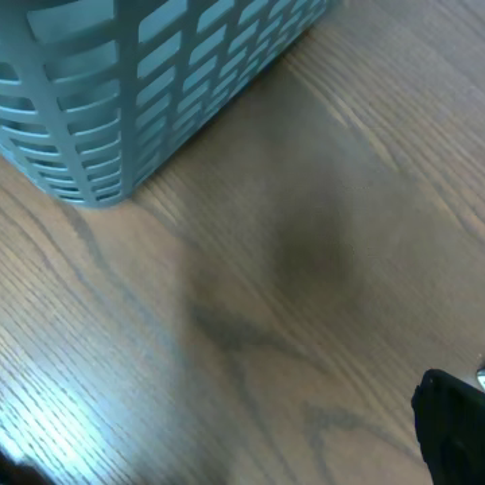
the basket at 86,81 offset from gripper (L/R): left by 4.3 centimeters
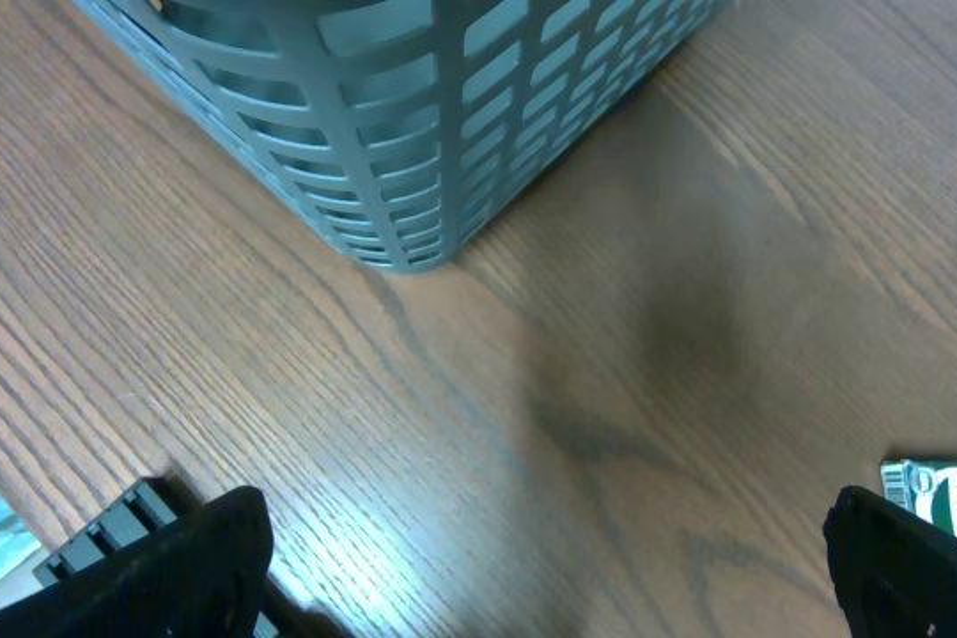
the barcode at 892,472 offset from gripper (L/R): right by 20.6 centimeters
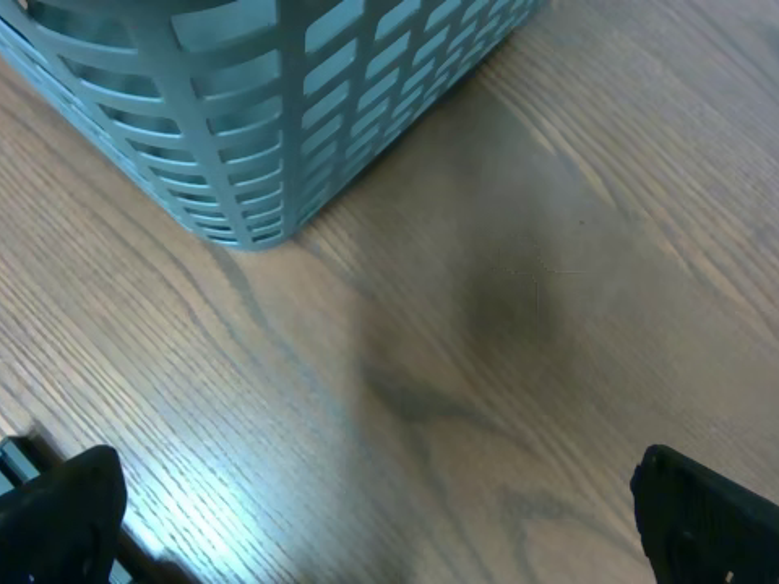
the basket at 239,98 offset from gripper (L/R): left by 4.1 centimeters
